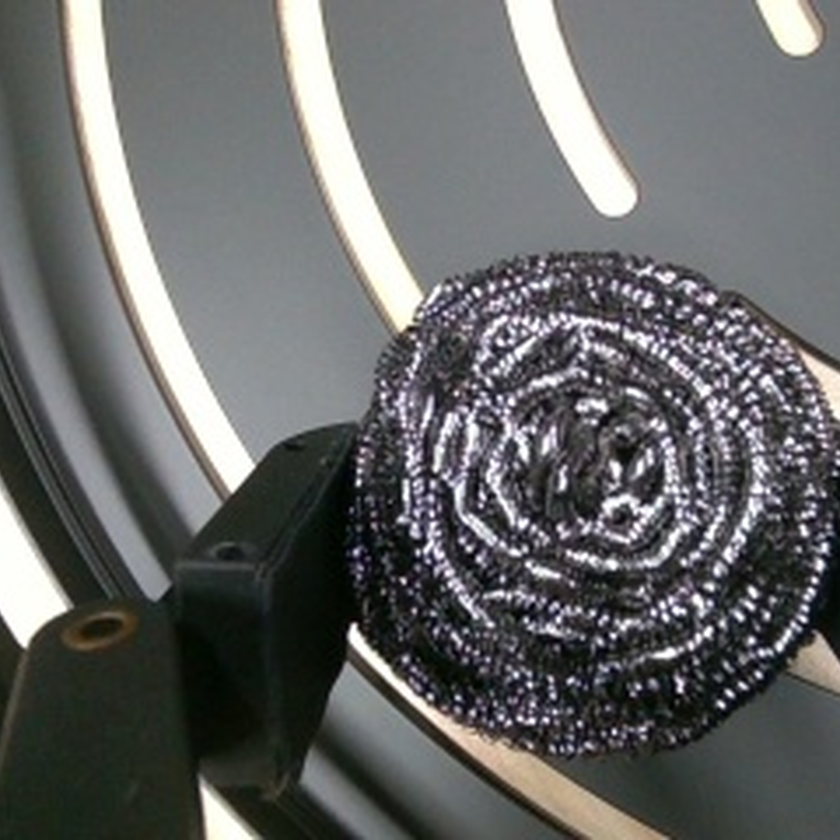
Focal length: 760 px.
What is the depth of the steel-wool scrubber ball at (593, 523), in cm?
7.5
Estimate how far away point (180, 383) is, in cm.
13.2
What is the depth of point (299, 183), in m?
0.131
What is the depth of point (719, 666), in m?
0.070
